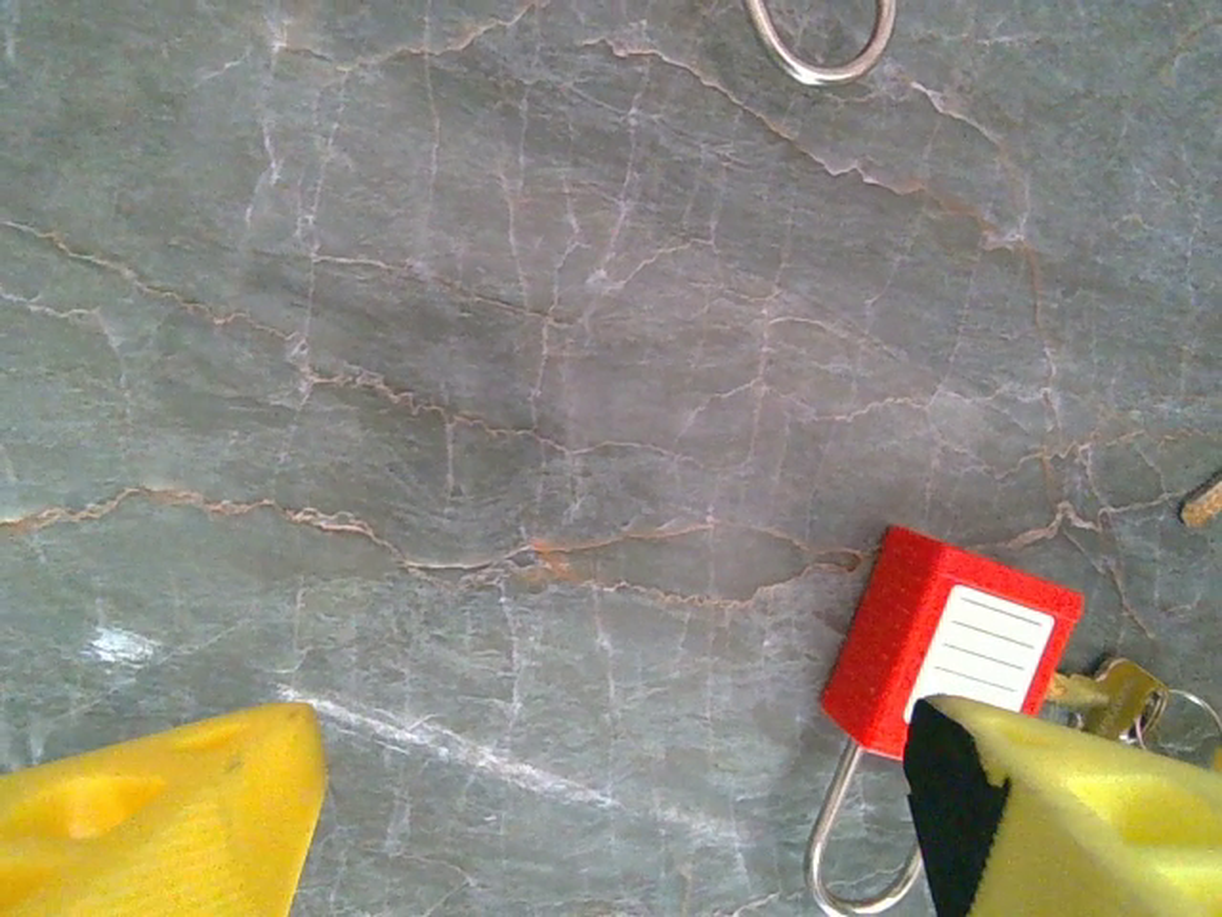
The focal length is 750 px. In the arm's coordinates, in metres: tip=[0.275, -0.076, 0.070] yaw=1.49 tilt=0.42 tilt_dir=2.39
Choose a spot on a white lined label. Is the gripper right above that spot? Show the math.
White lined label: pixel (986, 648)
Going straight down, the gripper lands at: (534, 596)
Offset right in the picture ~ 0.089 m
Offset up in the picture ~ -0.013 m
Picture right, in the arm's axes = (cos(yaw), sin(yaw)) = (cos(1.49), sin(1.49)) = (0.081, 0.997)
Picture up, in the arm's axes = (-sin(yaw), cos(yaw)) = (-0.997, 0.081)
Move = offset right * picture right + offset up * picture up = 0.089 * (0.081, 0.997) + (-0.013) * (-0.997, 0.081) = (0.020, 0.088) m
Target = tip + move = (0.275, -0.076) + (0.020, 0.088) = (0.295, 0.012) m
Distance to move = sqrt(0.020**2 + 0.088**2) = 0.090 m
Lined up (within 0.02 m)? 0.090 >= 0.02, so no
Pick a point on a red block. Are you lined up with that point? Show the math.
Red block: pixel (948, 621)
Going straight down, the gripper lands at: (534, 596)
Offset right in the picture ~ 0.080 m
Offset up in the picture ~ -0.007 m
Picture right, in the arm's axes = (cos(yaw), sin(yaw)) = (cos(1.49), sin(1.49)) = (0.081, 0.997)
Picture up, in the arm's axes = (-sin(yaw), cos(yaw)) = (-0.997, 0.081)
Move = offset right * picture right + offset up * picture up = 0.080 * (0.081, 0.997) + (-0.007) * (-0.997, 0.081) = (0.013, 0.079) m
Target = tip + move = (0.275, -0.076) + (0.013, 0.079) = (0.288, 0.003) m
Distance to move = sqrt(0.013**2 + 0.079**2) = 0.080 m
Lined up (within 0.02 m)? 0.080 >= 0.02, so no
